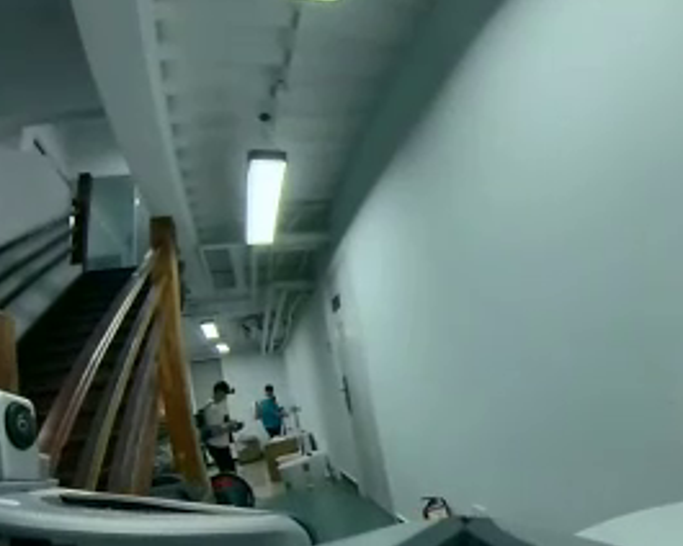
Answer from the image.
Of pixel column 259, row 101 and pixel column 565, row 81, nearest the camera position is pixel column 565, row 81.
Of pixel column 447, row 395 and pixel column 192, row 83, nearest the camera position is pixel column 447, row 395.
Of pixel column 202, row 178 and pixel column 166, row 52, nearest the camera position is pixel column 166, row 52.
The camera is separated from pixel column 222, row 323 by 473 centimeters.
